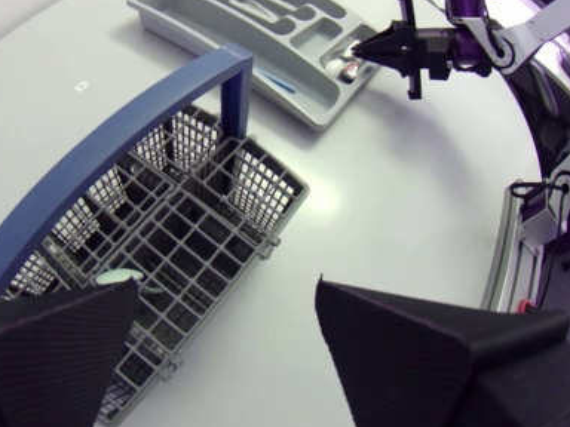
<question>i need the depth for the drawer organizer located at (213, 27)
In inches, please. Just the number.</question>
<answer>18.0</answer>
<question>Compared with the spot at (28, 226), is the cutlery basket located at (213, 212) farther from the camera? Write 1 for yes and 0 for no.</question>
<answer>1</answer>
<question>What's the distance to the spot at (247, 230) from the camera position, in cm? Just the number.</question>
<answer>23.2</answer>
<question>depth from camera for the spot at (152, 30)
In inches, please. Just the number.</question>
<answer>17.2</answer>
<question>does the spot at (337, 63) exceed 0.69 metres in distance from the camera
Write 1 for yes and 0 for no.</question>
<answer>0</answer>
